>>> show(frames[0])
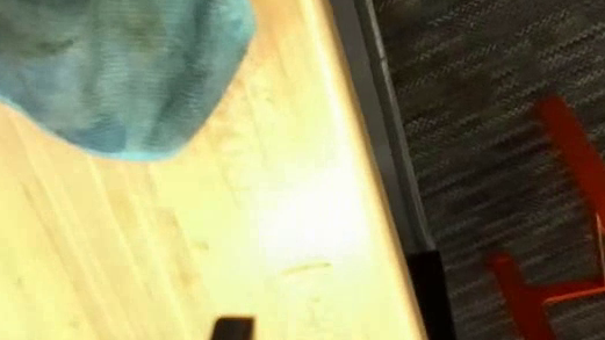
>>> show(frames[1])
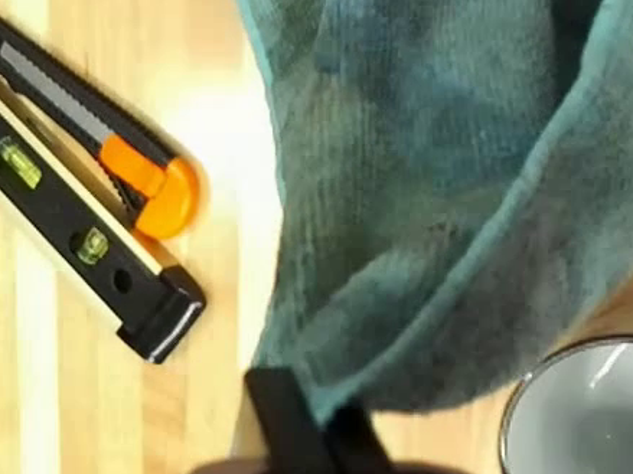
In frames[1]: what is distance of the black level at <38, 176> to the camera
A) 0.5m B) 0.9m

A

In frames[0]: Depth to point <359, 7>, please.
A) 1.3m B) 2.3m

A

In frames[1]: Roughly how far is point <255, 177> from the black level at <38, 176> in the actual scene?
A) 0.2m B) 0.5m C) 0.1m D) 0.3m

C

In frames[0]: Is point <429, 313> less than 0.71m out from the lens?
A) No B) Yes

A

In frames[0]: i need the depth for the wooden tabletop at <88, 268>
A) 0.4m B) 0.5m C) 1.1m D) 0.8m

A

